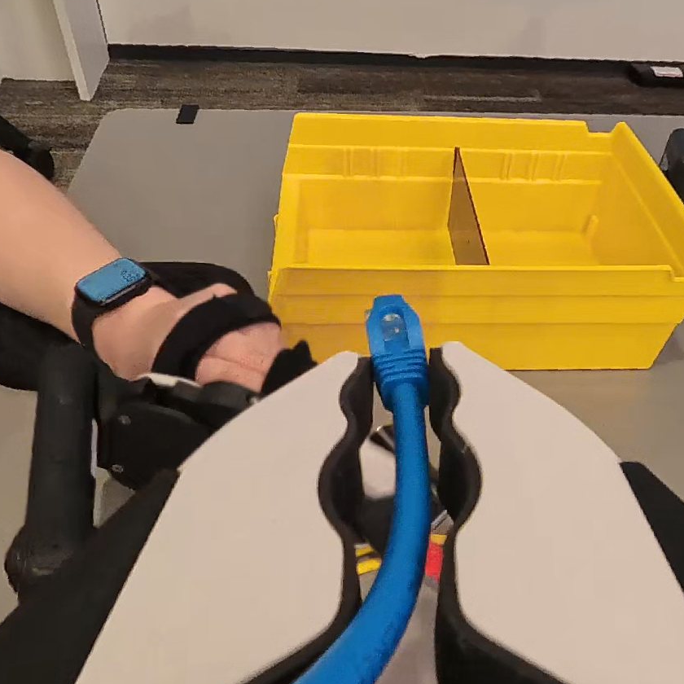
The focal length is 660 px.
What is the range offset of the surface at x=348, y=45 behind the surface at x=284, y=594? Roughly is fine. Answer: 2.8 m
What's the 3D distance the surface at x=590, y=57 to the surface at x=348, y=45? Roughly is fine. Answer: 1.1 m
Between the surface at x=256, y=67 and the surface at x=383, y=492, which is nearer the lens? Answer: the surface at x=383, y=492
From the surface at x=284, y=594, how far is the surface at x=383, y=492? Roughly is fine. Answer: 0.2 m
